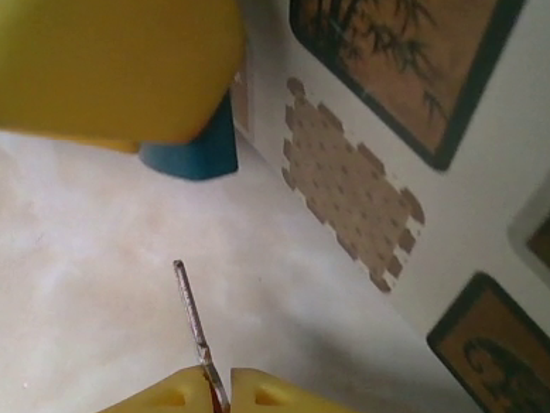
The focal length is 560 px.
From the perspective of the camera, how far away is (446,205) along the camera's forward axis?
0.063 metres

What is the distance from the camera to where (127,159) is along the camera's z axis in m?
0.139

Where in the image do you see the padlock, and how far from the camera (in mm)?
[192,150], 71 mm

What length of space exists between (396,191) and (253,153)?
0.073m

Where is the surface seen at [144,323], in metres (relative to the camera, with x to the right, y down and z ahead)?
(-0.029, 0.026, 0.122)

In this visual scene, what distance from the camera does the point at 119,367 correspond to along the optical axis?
0.118 metres

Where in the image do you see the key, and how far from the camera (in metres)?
(192,313), 0.119 metres

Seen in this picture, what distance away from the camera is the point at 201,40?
59 mm

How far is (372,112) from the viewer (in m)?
0.065

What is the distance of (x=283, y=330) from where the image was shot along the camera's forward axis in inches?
4.74

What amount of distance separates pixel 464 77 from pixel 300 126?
0.035m

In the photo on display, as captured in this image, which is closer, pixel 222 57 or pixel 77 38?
pixel 77 38

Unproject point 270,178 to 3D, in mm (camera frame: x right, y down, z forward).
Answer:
(-1, -7, 135)

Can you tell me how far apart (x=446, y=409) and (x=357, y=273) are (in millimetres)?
32

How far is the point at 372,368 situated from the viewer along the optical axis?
0.117 meters

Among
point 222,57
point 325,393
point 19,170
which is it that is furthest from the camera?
point 19,170

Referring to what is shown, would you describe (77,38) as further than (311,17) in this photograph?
No

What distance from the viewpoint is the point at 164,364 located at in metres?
0.118
